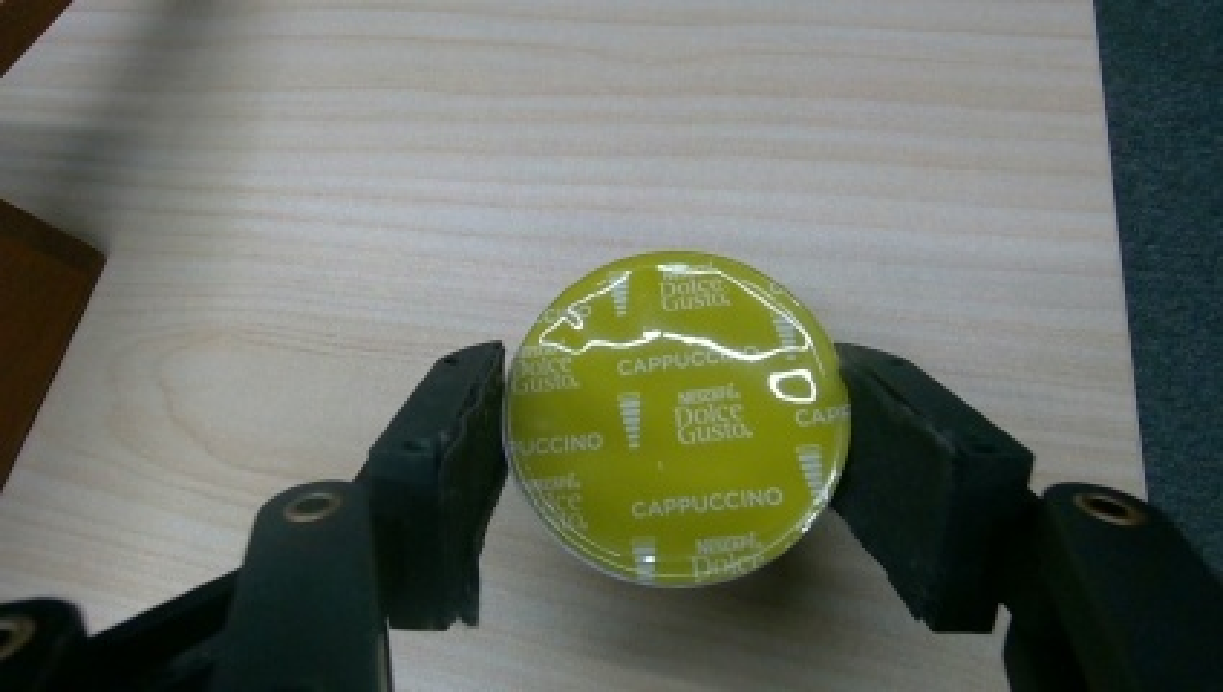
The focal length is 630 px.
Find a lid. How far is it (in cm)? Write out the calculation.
Location: (676, 396)
Opposite edges: (506, 418), (846, 418)
Span in the image = 846 − 506 = 340 px
True span ≈ 4.5 cm
Depth = focal length × true span ÷ span in the image = 630 × 4.5 ÷ 340 = 8.3 cm
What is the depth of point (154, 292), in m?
0.162
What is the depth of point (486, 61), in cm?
17.2
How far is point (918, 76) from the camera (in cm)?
15.2
